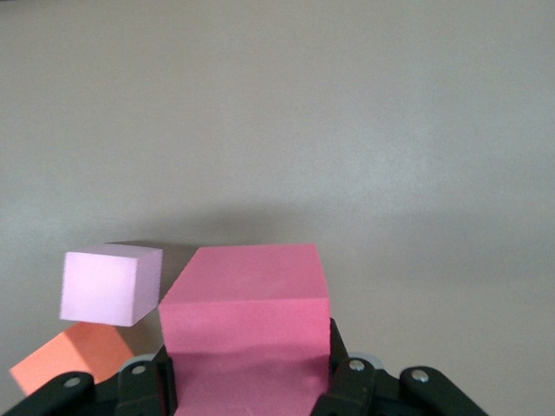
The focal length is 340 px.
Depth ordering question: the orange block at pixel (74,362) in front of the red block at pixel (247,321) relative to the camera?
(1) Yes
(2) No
2
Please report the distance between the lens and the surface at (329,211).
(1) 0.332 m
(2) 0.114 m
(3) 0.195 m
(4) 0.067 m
1
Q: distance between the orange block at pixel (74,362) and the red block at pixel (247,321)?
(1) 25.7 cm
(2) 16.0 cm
1
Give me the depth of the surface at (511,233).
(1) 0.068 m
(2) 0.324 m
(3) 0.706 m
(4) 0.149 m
2
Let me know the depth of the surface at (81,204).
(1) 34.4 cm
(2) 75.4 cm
1
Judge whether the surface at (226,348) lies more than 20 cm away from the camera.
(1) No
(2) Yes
1
